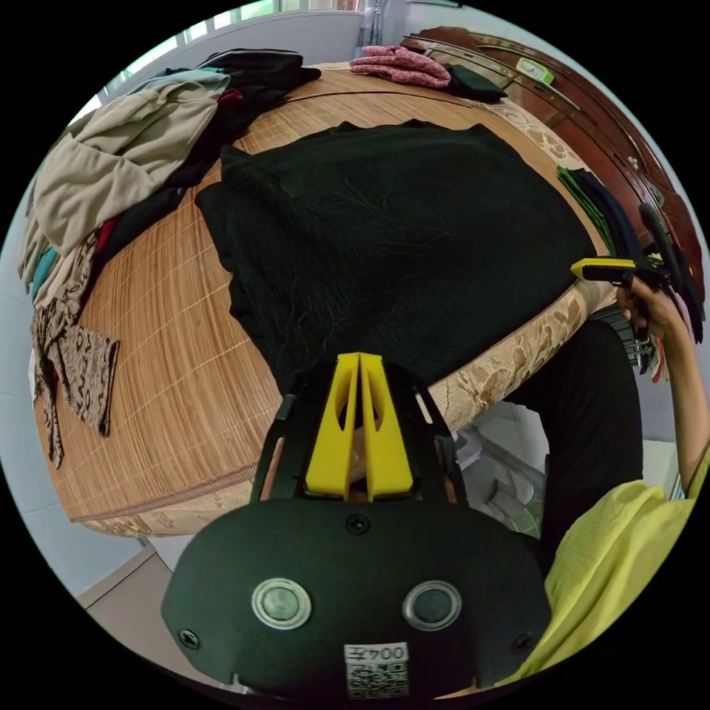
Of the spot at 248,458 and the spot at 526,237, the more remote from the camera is the spot at 526,237.
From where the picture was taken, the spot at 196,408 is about 0.17m away.
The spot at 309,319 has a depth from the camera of 0.16m.
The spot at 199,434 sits 0.17m from the camera.
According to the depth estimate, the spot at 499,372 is 0.20m from the camera.
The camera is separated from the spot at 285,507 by 0.05m.
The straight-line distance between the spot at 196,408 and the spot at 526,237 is 0.46m.
